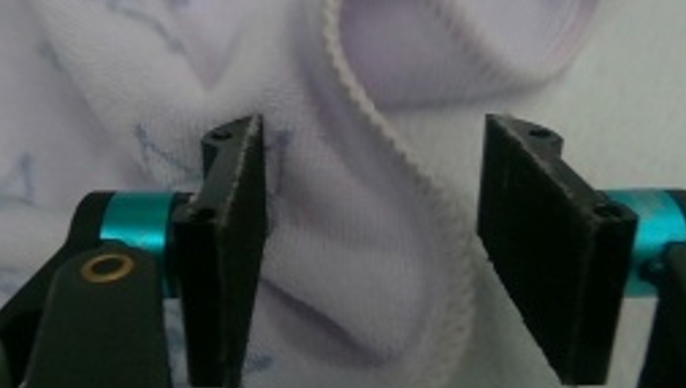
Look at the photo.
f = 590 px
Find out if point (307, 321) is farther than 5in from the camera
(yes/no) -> No.
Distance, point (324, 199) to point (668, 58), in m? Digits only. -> 0.08
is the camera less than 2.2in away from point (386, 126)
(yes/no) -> No.
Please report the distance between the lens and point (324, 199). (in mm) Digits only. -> 97
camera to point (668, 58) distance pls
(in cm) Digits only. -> 13
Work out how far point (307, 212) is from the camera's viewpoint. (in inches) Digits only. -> 4
